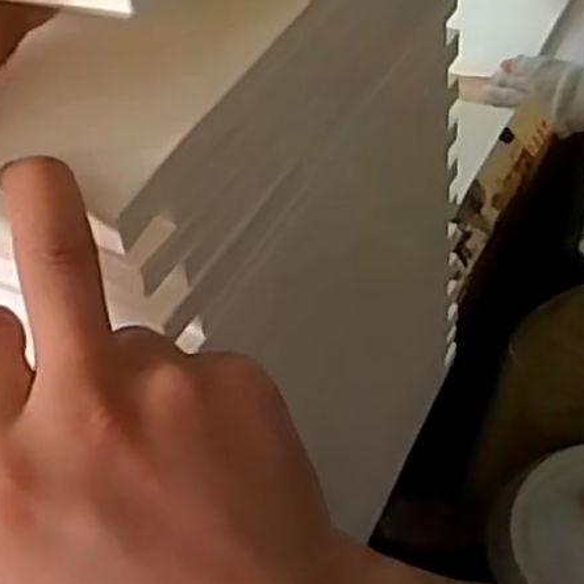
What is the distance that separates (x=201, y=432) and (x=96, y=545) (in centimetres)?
3.6

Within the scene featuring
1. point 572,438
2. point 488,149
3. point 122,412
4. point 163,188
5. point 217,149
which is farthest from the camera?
point 572,438

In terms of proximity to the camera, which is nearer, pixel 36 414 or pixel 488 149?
pixel 36 414

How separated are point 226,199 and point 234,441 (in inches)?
4.85

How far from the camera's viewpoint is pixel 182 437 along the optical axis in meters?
0.22

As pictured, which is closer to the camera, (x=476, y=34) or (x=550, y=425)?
(x=476, y=34)

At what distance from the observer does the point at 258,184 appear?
342mm

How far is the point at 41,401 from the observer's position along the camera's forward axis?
22.0 centimetres

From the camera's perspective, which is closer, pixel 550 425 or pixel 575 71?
pixel 575 71

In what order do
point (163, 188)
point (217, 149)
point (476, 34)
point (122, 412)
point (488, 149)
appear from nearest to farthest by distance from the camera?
point (122, 412), point (163, 188), point (217, 149), point (488, 149), point (476, 34)

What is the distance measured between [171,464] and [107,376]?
2.8 cm

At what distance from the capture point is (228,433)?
22.5 centimetres

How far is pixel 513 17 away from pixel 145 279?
0.87m

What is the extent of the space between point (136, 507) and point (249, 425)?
0.118 feet

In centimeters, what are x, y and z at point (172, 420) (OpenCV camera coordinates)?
(-3.0, 3.2, 22.0)

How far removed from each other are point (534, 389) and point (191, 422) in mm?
1052

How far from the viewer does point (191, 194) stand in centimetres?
29.8

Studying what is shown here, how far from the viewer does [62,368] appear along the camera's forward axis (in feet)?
0.73

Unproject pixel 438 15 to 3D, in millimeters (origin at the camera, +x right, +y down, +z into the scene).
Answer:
(80, -152, 467)

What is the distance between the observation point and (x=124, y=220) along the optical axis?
0.26 metres

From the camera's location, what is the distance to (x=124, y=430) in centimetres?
21.5

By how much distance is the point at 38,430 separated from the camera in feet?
0.71

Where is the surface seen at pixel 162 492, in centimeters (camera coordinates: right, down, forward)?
(-3.1, 4.9, 21.4)
